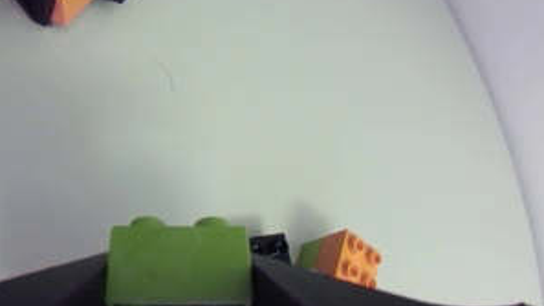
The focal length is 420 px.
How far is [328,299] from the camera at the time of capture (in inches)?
2.53

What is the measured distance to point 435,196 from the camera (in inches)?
14.79

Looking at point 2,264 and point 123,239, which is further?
point 2,264

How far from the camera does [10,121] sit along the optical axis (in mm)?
172

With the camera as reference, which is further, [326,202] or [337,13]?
[337,13]

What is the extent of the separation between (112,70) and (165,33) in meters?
0.051

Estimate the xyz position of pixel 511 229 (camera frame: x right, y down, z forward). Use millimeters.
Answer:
(324, 99, 482)

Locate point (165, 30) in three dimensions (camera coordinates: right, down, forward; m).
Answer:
(-0.067, -0.080, 0.256)

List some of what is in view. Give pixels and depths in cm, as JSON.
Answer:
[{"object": "loose orange brick", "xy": [343, 257], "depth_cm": 21.7}, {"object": "lime brick", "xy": [176, 268], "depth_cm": 8.8}]

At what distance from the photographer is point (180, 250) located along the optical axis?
90mm

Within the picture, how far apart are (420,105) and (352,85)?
114 millimetres

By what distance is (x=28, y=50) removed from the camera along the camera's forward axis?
191 mm

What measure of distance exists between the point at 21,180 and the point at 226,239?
12.7 centimetres

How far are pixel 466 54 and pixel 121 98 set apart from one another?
0.587 meters

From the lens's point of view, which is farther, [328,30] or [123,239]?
[328,30]

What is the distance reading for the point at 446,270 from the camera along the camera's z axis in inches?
13.61

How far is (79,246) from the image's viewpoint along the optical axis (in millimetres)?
172

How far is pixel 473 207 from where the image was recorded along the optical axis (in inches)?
16.70
